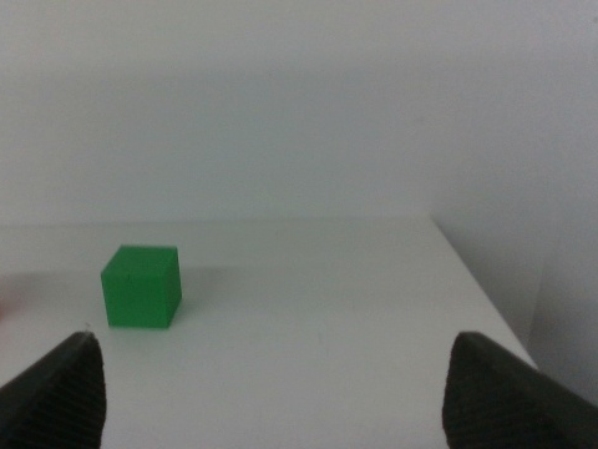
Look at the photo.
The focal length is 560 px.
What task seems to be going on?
Probably picking up a block
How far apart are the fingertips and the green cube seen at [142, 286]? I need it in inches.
roughly 13.3 inches
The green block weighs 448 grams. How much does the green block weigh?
448 grams
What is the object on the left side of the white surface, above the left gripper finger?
A green cube
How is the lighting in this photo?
Dim and rather flat
